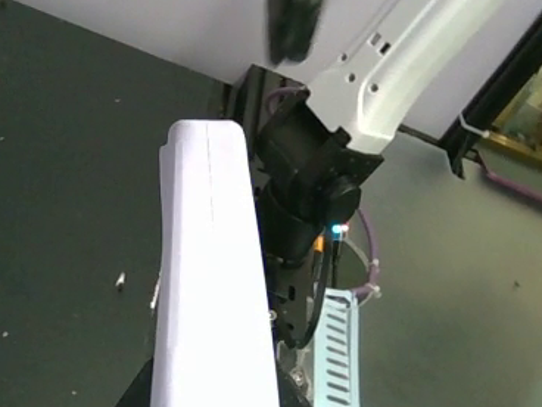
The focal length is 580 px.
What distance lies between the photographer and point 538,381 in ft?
1.859

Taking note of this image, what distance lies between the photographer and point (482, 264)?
660 millimetres

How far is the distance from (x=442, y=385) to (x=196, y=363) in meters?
0.485

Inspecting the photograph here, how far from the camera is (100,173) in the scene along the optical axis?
0.508 m

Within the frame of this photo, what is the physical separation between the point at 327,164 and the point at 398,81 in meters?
0.073

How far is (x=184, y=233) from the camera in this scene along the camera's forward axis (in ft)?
0.275

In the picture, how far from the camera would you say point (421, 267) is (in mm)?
611

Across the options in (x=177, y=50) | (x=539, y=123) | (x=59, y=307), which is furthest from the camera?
(x=539, y=123)

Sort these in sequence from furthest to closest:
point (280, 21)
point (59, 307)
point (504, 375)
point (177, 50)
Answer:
point (177, 50) → point (504, 375) → point (59, 307) → point (280, 21)

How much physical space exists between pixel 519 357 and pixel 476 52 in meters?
0.363

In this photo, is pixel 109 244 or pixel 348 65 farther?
pixel 109 244

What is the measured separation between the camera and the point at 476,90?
763mm

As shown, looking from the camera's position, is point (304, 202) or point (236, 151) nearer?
point (236, 151)

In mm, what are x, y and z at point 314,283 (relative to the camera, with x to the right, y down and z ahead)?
(36, 68, 500)

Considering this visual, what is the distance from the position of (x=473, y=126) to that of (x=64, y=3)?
1.807ft

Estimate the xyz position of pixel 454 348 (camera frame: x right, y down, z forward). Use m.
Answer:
(0.165, 0.132, 0.548)

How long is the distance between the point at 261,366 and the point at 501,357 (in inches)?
21.80

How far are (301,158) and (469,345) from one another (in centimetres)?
26.3

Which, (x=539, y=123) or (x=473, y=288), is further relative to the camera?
(x=539, y=123)

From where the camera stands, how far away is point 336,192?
42.6 cm

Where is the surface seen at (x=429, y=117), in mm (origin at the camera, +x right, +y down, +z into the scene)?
(208, -115, 791)

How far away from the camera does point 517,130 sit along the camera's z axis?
117.19 inches

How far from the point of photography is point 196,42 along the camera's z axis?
0.736 m
